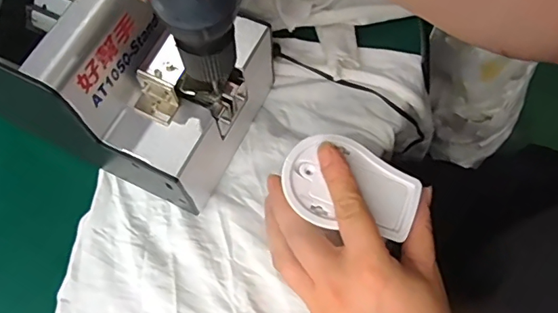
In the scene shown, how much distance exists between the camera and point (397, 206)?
1.053ft

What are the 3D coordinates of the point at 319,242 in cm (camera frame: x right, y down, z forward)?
(2.5, 5.3, 30.6)

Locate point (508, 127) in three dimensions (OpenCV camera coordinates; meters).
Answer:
(0.475, -0.060, 1.025)

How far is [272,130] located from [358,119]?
6.8 centimetres

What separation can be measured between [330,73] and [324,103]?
2.5 cm

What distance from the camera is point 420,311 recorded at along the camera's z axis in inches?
10.90

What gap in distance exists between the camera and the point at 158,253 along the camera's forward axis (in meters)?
0.356

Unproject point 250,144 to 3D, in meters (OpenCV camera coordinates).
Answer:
(-0.022, -0.009, 0.380)

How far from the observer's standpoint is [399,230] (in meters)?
0.316

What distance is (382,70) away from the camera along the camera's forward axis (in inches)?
15.88

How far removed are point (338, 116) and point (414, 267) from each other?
0.137 meters

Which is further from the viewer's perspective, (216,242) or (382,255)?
(216,242)

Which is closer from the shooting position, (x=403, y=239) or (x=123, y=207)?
(x=403, y=239)

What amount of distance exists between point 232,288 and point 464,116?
775mm

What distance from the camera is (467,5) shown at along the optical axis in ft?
0.894

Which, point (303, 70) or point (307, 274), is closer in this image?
point (307, 274)

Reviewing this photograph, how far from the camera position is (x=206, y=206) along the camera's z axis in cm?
36.8

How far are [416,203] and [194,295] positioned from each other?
16.4 centimetres

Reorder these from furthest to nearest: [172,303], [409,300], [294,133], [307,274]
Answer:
[294,133] → [172,303] → [307,274] → [409,300]

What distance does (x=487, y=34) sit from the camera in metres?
0.292

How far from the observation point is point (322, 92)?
15.78 inches

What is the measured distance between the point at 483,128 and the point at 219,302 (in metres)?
0.821

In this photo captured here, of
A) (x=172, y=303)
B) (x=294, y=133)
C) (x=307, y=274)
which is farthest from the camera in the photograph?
(x=294, y=133)
